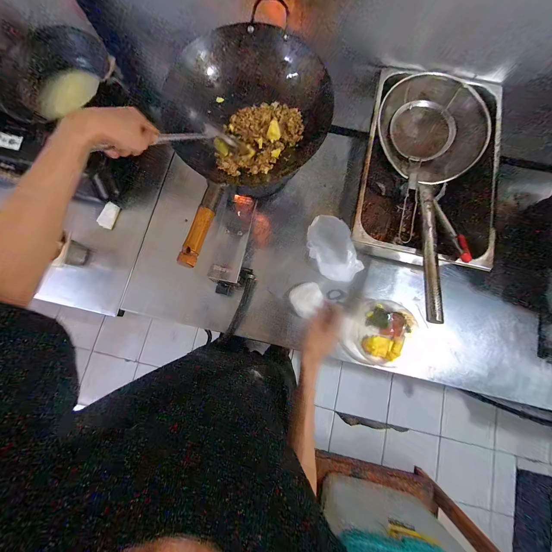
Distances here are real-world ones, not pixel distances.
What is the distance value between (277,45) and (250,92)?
0.380 ft

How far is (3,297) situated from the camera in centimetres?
29.3

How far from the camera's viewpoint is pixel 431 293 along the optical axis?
1.636 feet

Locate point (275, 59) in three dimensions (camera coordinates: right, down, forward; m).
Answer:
(-0.001, -0.537, 0.604)

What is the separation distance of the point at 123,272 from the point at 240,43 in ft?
2.308

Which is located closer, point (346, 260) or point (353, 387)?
point (346, 260)

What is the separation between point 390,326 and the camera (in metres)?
0.648

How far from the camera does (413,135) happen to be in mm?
699

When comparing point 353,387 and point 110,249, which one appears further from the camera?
point 353,387

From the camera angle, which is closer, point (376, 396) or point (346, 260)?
point (346, 260)

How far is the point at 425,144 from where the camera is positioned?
2.275ft

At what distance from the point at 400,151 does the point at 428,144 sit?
7.3 cm

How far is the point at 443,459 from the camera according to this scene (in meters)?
1.844

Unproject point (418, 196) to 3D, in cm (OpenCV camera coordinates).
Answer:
(36.1, -20.0, 61.5)

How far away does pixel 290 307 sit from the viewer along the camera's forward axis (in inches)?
27.37

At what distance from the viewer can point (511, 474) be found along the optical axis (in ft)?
4.539

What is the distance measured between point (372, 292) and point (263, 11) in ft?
2.414

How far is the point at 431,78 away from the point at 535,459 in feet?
5.730

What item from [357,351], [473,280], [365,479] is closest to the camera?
[357,351]

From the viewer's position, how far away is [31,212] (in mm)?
296

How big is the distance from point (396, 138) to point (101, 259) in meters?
0.950

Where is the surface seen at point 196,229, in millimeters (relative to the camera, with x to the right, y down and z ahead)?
(-159, -94, 489)

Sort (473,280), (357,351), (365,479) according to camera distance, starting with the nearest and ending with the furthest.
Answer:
(357,351) → (473,280) → (365,479)
